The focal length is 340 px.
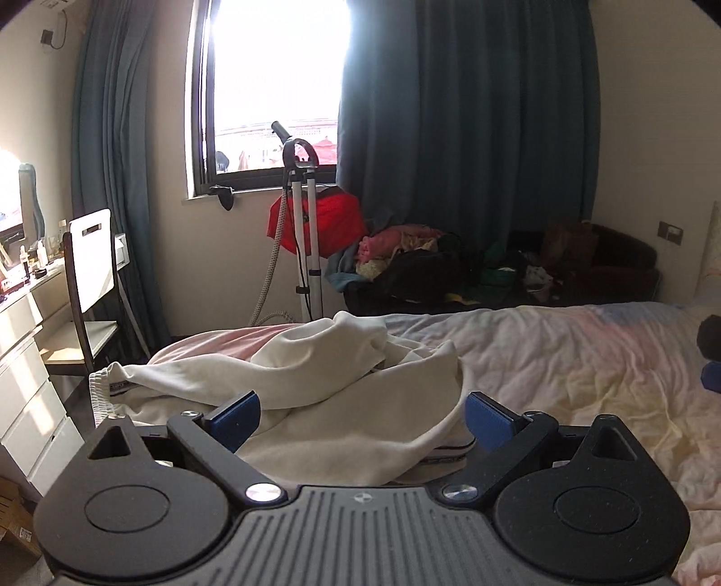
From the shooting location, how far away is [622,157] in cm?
133.0

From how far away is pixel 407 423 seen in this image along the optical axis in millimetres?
441

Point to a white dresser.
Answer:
(22, 360)

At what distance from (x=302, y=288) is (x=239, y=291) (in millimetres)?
736

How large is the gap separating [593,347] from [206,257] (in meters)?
1.842

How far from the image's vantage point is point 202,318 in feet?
6.193

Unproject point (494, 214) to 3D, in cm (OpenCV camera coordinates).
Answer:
(69.2, -51.7, 165.5)

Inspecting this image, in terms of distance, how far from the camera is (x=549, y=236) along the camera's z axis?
1585 mm

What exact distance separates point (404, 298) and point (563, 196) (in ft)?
4.028

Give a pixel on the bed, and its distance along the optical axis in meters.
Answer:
(563, 360), 0.655 meters

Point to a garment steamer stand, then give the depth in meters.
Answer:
[303, 225], 1.247 meters

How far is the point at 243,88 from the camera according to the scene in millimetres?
1518

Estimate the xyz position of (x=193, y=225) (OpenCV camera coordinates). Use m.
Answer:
(-0.951, -0.485, 1.686)

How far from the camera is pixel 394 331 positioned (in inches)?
29.04

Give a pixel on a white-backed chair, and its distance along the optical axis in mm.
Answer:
(90, 257), 1020 mm

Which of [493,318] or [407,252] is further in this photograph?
[407,252]

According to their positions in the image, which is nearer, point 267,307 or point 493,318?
point 493,318

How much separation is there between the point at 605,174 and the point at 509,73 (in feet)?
2.646

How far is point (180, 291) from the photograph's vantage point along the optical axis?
1810 mm

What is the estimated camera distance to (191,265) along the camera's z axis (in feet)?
5.778

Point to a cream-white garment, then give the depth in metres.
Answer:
(314, 384), 0.464 metres
